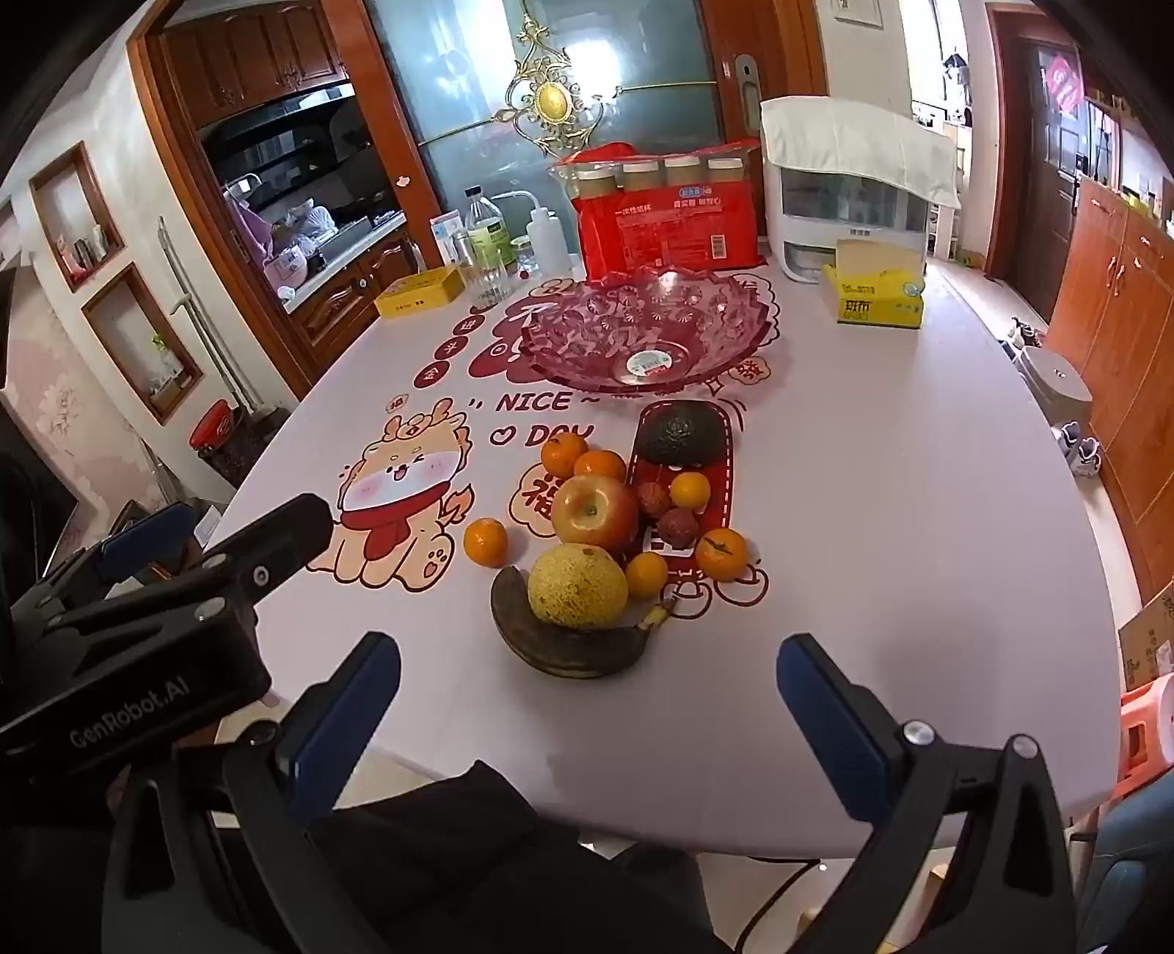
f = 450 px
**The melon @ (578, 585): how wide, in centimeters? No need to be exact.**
7 cm

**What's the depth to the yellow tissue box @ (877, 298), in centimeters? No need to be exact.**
45 cm

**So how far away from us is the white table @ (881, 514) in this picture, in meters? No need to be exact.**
0.33 m

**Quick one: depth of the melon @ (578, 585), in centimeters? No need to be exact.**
28 cm

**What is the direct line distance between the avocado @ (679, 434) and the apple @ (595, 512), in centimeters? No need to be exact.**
10 cm

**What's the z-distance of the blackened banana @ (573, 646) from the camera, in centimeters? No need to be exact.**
29 cm

